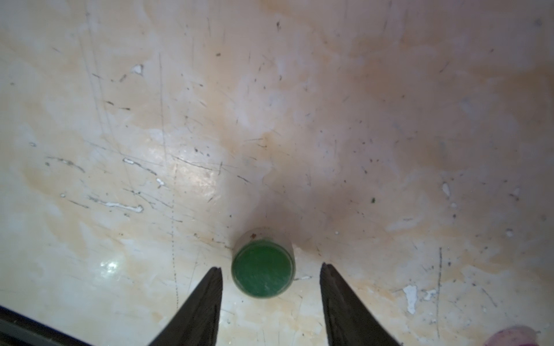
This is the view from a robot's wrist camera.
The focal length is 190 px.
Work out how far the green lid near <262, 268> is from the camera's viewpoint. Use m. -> Around 0.098 m.
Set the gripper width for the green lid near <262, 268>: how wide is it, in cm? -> My estimate is 3.1 cm.
